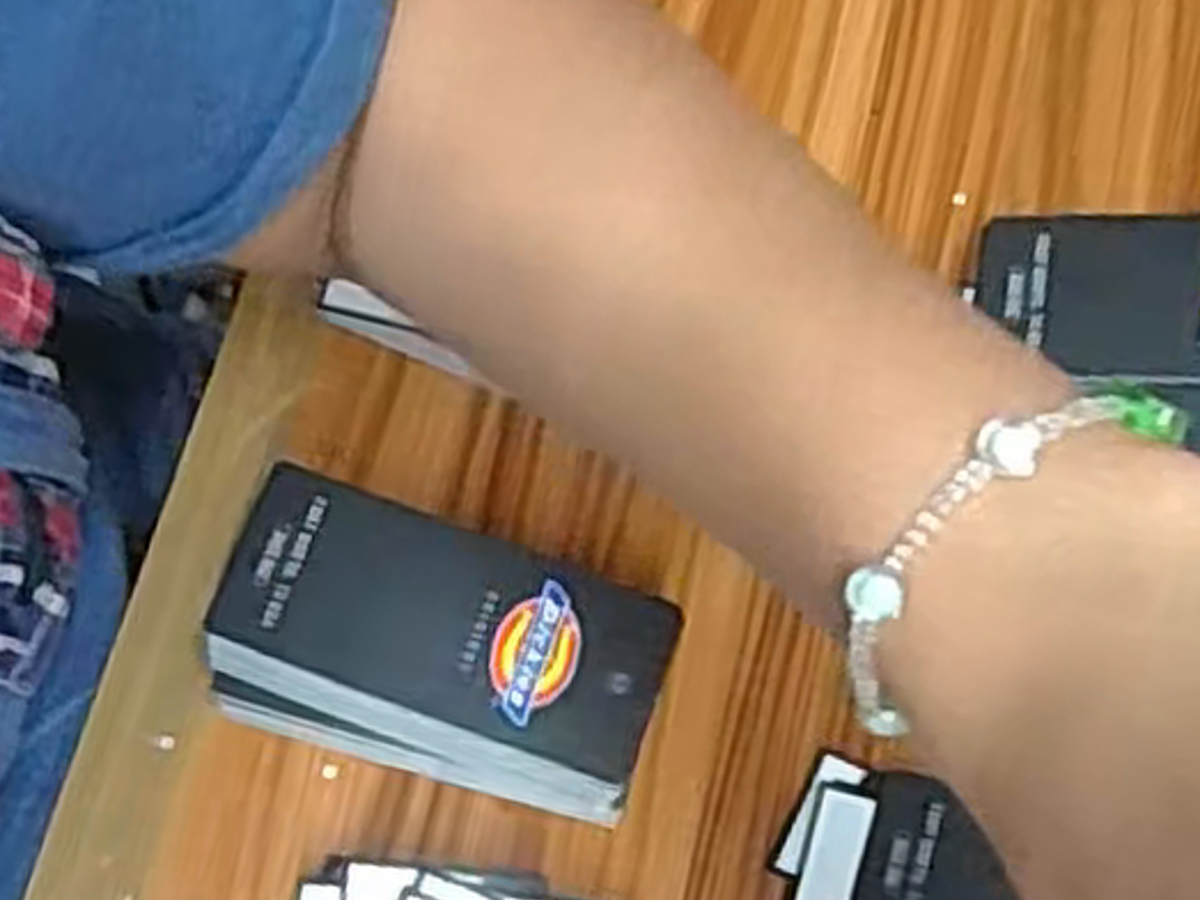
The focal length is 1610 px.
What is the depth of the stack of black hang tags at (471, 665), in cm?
41.0
